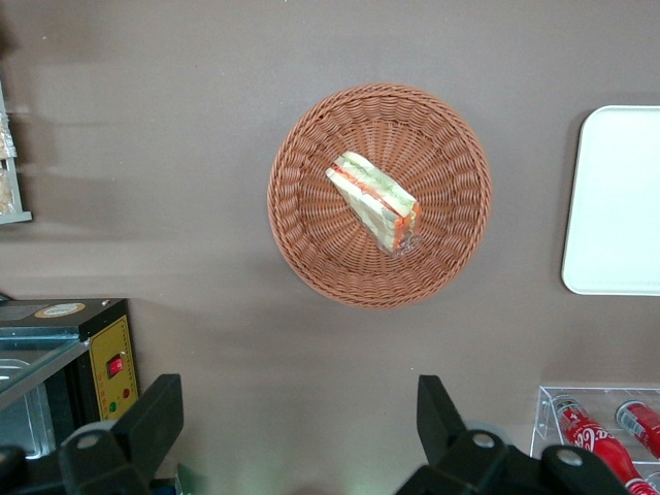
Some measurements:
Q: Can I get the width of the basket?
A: 28.8 cm
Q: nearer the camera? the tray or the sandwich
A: the sandwich
